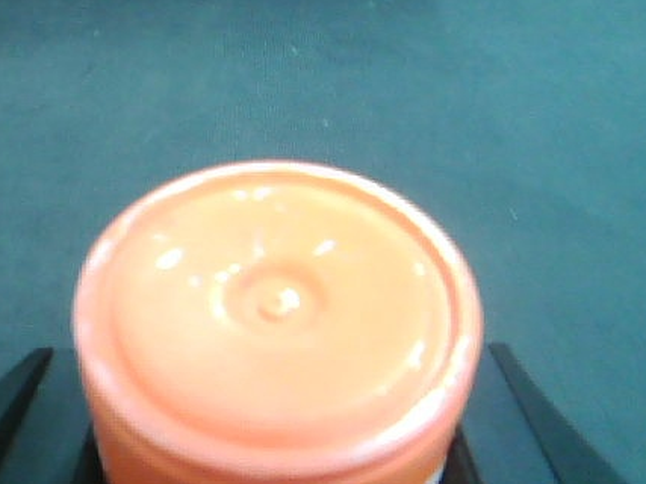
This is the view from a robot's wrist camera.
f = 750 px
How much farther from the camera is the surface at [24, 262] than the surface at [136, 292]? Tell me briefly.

Something like 41.2 cm.

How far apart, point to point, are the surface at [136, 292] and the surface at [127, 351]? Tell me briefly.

Approximately 0.9 cm.

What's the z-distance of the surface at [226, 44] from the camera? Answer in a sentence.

Its depth is about 71.5 cm.

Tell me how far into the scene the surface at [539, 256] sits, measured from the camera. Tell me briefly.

55.0 cm or so.

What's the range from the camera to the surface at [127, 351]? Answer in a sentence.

It's about 8.6 cm away.

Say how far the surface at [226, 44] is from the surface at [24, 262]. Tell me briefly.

31.5 cm or so.

